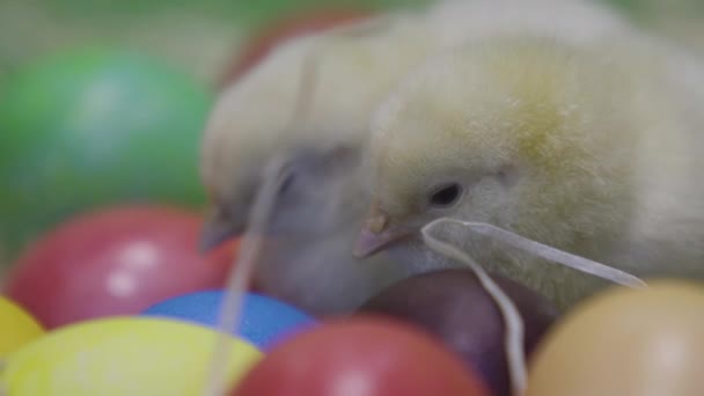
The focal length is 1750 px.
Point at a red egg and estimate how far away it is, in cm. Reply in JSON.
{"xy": [288, 33], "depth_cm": 55.1}
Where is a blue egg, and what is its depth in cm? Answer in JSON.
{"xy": [254, 316], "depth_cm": 34.1}
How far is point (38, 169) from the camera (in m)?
0.478
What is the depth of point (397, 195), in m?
0.346
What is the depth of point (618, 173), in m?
0.344
